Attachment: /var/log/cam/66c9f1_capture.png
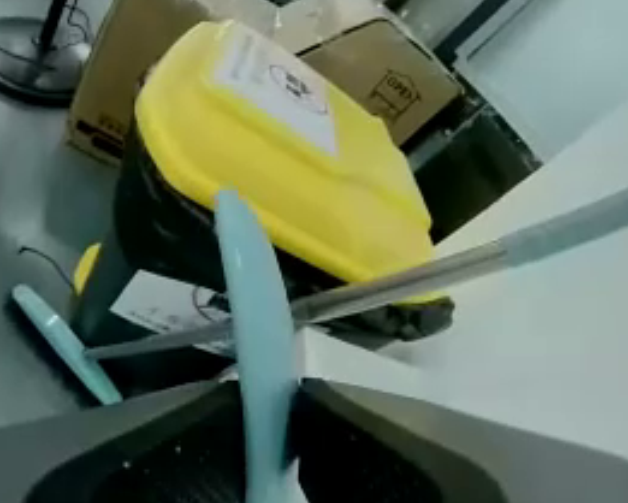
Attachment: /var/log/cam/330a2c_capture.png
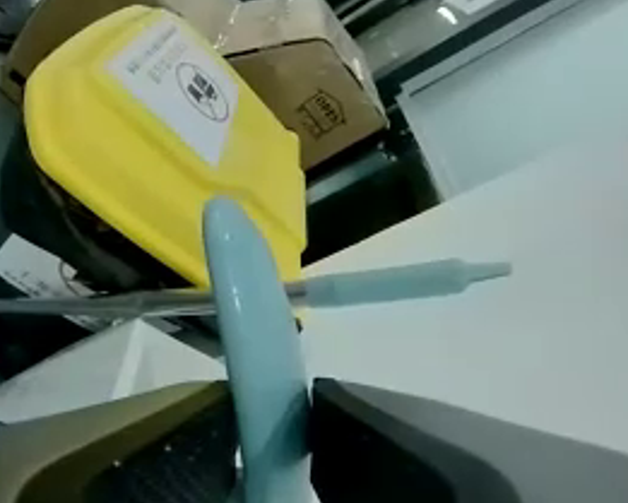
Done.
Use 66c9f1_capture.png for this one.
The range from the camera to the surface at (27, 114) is 725 millimetres.
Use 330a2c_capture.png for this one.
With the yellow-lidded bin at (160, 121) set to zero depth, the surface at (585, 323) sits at -51 millimetres.
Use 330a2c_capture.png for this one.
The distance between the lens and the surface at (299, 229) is 473 millimetres.
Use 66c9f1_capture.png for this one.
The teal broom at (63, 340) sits 483 millimetres from the camera.
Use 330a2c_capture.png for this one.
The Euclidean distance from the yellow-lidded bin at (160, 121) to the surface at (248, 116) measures 196 millimetres.
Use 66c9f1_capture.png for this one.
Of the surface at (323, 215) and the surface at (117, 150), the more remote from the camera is the surface at (117, 150).
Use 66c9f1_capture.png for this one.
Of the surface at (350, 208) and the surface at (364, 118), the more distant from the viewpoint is the surface at (364, 118).
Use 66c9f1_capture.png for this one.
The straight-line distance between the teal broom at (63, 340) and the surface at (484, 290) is 584 millimetres.
